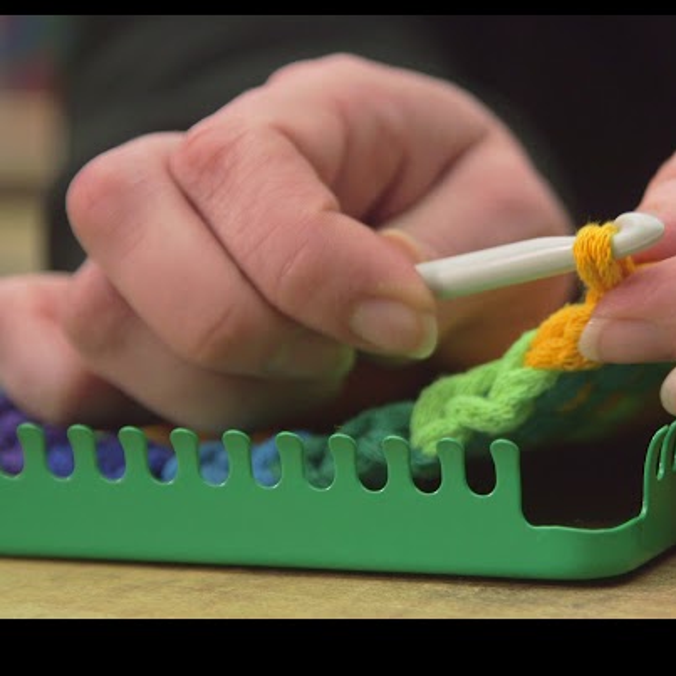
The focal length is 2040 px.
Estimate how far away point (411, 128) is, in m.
0.614
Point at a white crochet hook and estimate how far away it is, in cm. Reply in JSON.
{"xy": [529, 259], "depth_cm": 48.6}
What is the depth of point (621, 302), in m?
0.477
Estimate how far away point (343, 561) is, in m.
0.468
